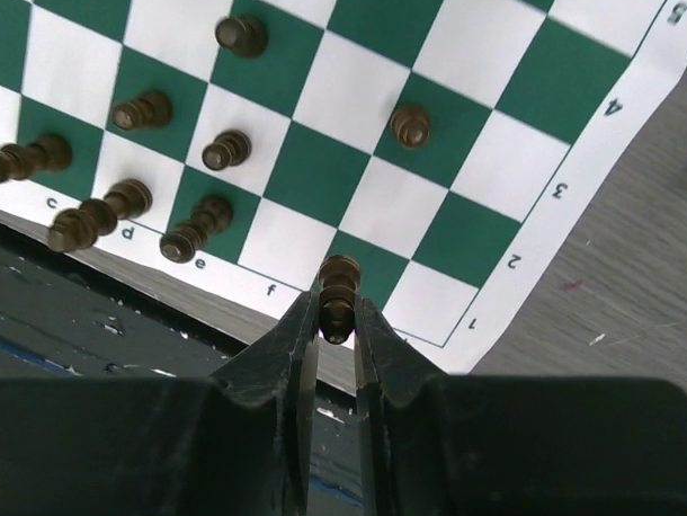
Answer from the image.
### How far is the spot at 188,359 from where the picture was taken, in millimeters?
Its depth is about 238 millimeters.

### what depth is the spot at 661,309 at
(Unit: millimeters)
About 210 millimeters.

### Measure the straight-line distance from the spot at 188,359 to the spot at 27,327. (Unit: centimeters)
Approximately 9.0 centimeters.

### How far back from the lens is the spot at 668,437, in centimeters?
3.2 centimeters.

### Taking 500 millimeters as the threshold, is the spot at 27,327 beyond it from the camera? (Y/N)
N

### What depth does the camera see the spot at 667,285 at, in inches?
Close to 8.1 inches.

